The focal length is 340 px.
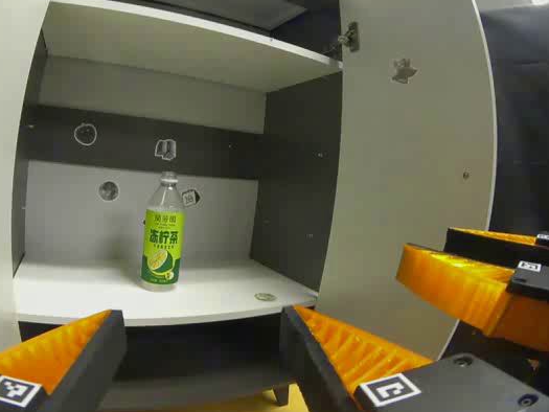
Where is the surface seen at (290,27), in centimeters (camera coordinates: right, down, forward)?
(5.4, -44.9, 65.6)

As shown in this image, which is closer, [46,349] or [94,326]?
[46,349]

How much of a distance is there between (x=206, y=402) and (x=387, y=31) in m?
0.74

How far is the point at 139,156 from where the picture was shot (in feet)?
2.01

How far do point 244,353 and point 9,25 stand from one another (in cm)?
74.0

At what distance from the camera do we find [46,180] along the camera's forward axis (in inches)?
20.45

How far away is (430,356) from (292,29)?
29.39 inches

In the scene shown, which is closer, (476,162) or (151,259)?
(476,162)

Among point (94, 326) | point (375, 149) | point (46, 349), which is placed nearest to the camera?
point (46, 349)

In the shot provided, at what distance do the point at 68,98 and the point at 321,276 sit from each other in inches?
23.90

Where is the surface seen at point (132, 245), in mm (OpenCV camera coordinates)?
(-283, 98, 632)

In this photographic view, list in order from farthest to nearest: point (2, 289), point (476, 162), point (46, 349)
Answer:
point (476, 162), point (2, 289), point (46, 349)

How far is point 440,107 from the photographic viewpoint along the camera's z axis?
0.39 metres

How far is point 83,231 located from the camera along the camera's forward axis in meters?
0.57

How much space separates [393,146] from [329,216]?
18.2cm

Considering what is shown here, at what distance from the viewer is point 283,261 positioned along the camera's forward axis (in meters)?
0.69

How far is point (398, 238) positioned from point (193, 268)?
0.41m

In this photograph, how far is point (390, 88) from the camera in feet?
1.49

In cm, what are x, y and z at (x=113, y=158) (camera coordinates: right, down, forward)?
(-31.0, -10.0, 58.6)

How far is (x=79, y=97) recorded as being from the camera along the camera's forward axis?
532 millimetres

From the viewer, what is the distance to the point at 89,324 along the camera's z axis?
0.418 ft

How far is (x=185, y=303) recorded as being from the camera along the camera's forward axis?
0.49 metres

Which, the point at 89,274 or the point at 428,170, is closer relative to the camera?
the point at 428,170
